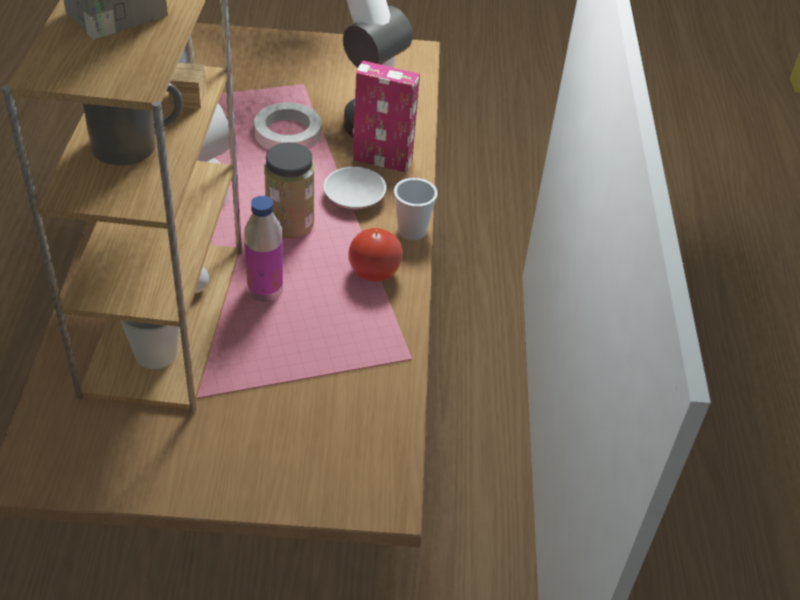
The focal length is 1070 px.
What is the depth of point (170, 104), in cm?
132.5
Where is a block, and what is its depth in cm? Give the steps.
Pixel: (189, 84)
Edge pixels: (186, 107), (190, 64)
Size in pixels = √((190 − 186)² + (107 − 64)²) = 43 px
Actual size ≈ 5.2 cm
Depth = focal length × actual size ÷ size in pixels = 1070 × 5.2 ÷ 43 = 129.4 cm
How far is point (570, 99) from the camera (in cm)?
200.5
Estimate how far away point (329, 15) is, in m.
3.29
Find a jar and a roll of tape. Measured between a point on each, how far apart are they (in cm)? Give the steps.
Jar: at (291, 187), depth ≈ 157.5 cm
Roll of tape: at (287, 114), depth ≈ 185.7 cm
Offset across the image ≈ 16.0 cm
Depth offset = 185.7 − 157.5 = 28.2 cm
Straight-line distance = √(offset across the image² + depth offset²) = √(16.0² + 28.2²) = 32.4 cm
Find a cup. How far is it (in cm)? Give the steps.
Pixel: (414, 207)
Edge pixels: (415, 178), (415, 239)
Size in pixels = 239 − 178 = 61 px
Actual size ≈ 9.4 cm
Depth = focal length × actual size ÷ size in pixels = 1070 × 9.4 ÷ 61 = 164.9 cm
